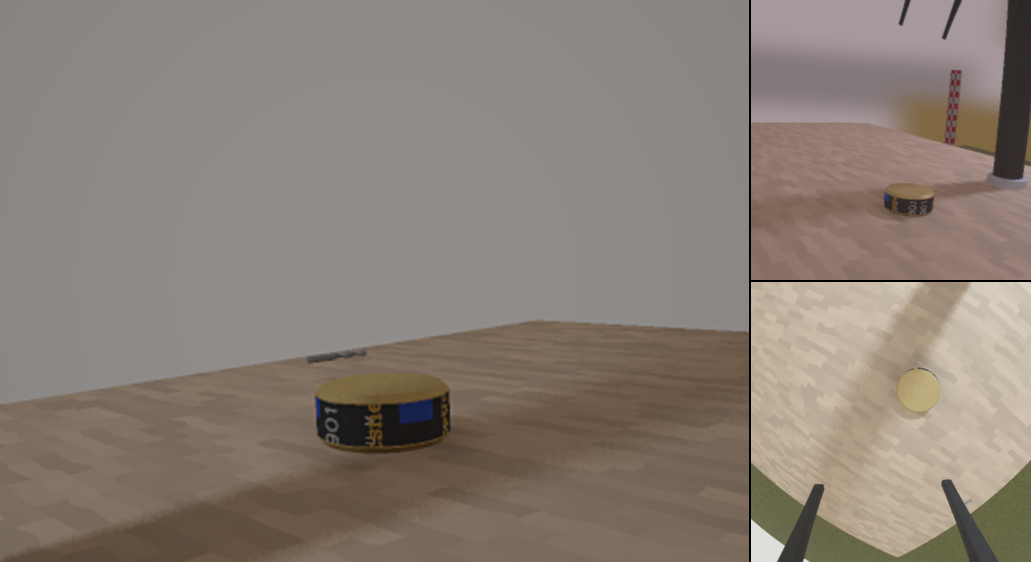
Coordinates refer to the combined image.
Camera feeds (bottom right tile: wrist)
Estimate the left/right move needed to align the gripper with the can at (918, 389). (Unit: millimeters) The lateral shift required before the jaws line up with the can at (918, 389) is 73 mm right.
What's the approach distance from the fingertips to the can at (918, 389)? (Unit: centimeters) The remaining forward travel before the fingers are even with the can at (918, 389) is 25.0 cm.
